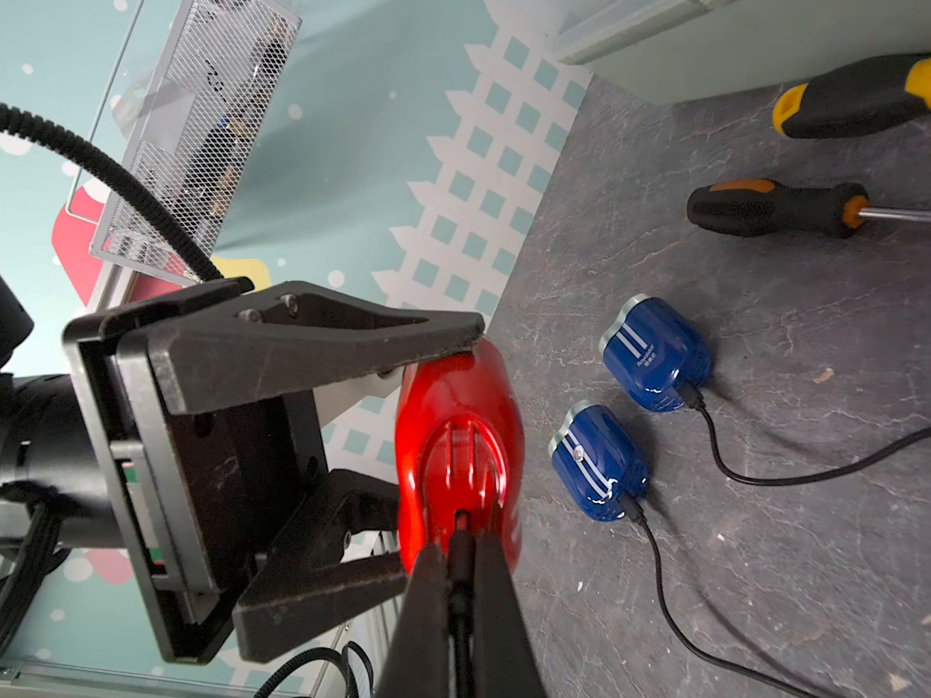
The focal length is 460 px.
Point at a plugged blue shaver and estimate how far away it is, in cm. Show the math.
Location: (657, 356)
Endpoints: (615, 320), (687, 383)
Apparent span = √((687 − 615)² + (383 − 320)²) = 96 px
True span ≈ 6.1 cm
Depth = focal length × true span ÷ apparent span = 460 × 6.1 ÷ 96 = 29.2 cm
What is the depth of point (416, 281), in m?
0.635
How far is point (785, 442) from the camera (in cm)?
22.4
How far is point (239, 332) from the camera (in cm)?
11.5
